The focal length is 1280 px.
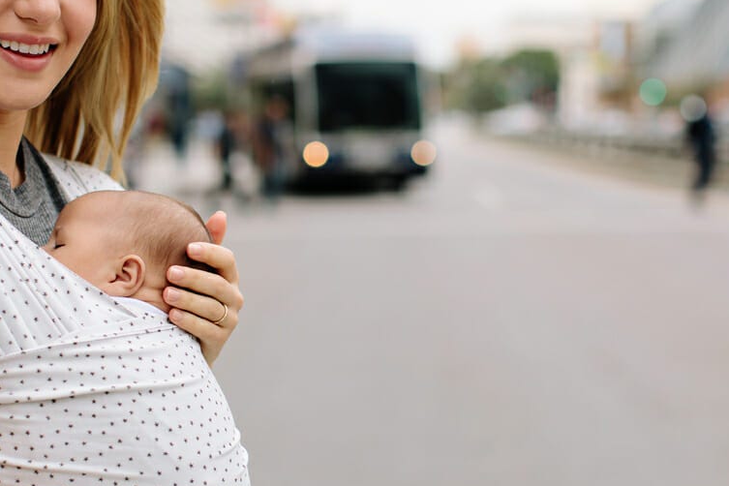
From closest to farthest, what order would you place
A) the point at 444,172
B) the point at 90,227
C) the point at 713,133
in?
the point at 90,227
the point at 713,133
the point at 444,172

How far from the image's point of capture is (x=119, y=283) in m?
1.55

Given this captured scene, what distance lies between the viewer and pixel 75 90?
200 cm

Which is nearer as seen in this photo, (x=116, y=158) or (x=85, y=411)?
(x=85, y=411)

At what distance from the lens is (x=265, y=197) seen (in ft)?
75.8

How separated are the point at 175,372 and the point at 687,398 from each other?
6436mm

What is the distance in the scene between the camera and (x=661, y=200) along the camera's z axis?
24373 mm

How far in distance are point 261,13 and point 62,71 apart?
4845 centimetres

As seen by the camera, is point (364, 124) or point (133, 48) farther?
point (364, 124)

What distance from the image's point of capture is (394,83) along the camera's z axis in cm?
2510

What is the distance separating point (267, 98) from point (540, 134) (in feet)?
134

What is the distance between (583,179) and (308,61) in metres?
11.5

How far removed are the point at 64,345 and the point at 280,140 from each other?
899 inches

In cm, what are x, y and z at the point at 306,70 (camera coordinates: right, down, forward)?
(-113, -334, 2480)

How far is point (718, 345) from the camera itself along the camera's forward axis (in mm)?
9250

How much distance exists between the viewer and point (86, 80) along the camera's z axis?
198 cm

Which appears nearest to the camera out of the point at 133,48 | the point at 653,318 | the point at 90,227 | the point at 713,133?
the point at 90,227

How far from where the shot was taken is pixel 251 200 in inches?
954

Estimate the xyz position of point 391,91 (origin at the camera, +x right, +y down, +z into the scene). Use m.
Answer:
(0.52, -2.95, 25.14)

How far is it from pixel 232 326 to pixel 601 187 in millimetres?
28716

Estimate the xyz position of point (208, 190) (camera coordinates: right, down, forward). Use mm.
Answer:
(-3337, -1131, 27295)

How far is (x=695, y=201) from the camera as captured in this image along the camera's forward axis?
2317cm

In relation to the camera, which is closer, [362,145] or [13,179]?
[13,179]
